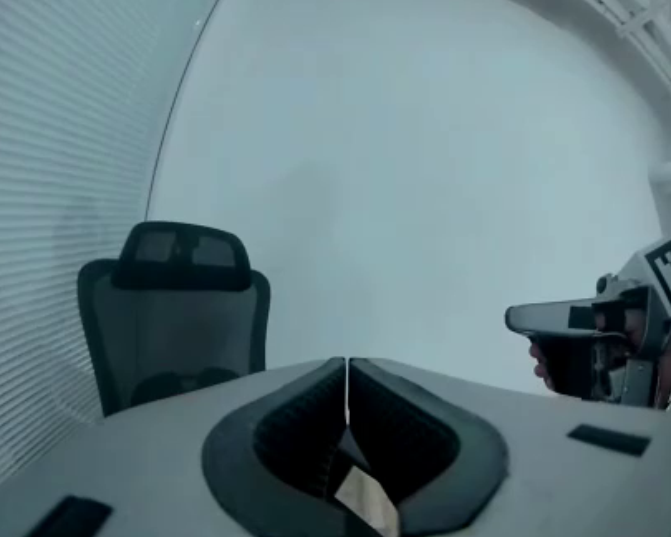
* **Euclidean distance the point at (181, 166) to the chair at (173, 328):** 52.4 centimetres
